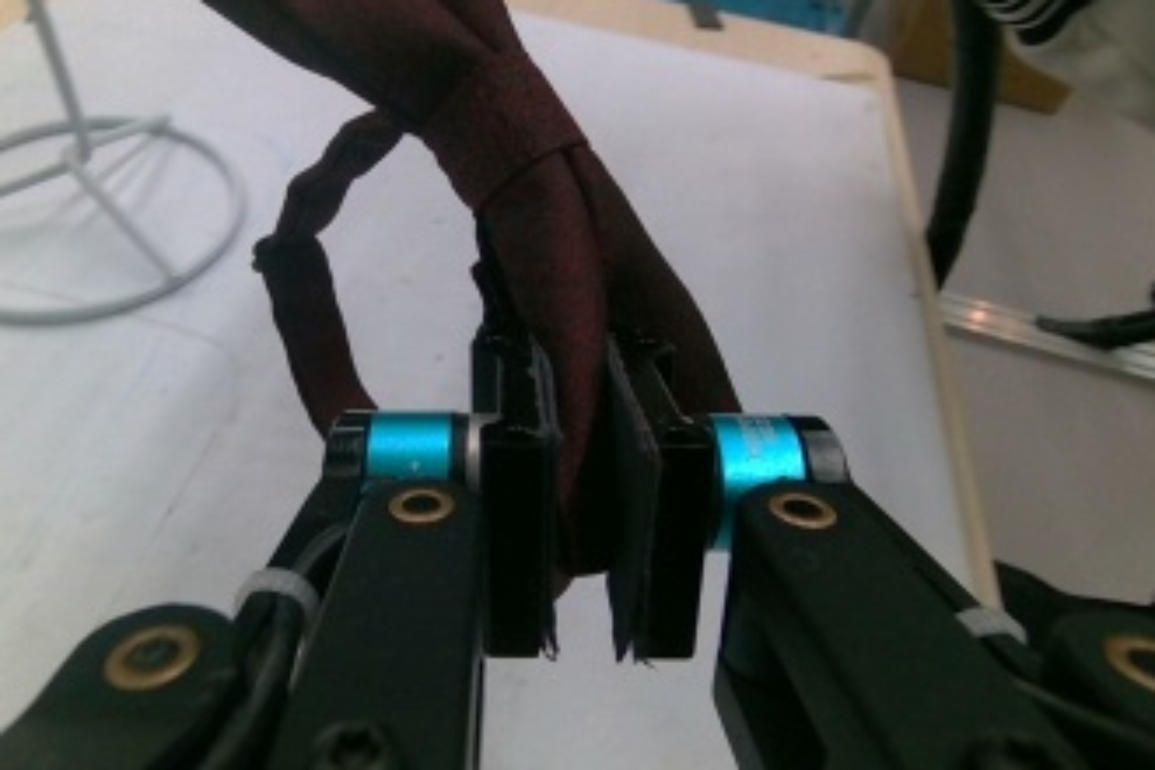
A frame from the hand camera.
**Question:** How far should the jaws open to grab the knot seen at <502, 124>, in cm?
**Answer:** 1.6 cm.

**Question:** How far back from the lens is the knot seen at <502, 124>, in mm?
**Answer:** 88 mm.

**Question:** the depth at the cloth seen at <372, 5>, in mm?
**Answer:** 87 mm.

